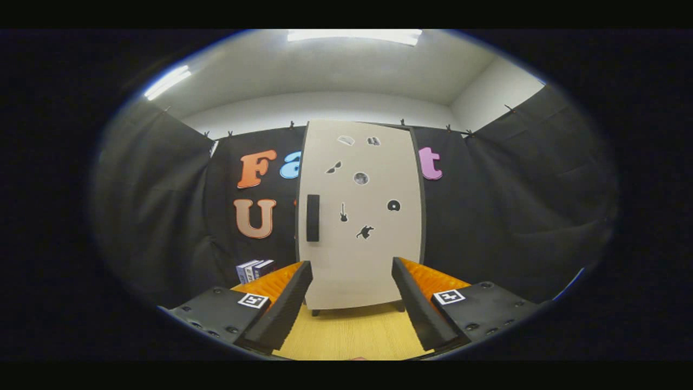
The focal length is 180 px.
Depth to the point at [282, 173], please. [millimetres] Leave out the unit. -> 1091
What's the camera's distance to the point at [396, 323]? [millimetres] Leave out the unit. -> 560
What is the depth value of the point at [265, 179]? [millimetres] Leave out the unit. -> 1080
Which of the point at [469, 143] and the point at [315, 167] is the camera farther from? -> point at [469, 143]
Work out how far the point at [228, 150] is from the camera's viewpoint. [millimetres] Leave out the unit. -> 1132
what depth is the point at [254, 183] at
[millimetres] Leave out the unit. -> 1072
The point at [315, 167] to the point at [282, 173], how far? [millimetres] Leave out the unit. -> 606
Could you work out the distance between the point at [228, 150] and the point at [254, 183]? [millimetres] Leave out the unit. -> 485
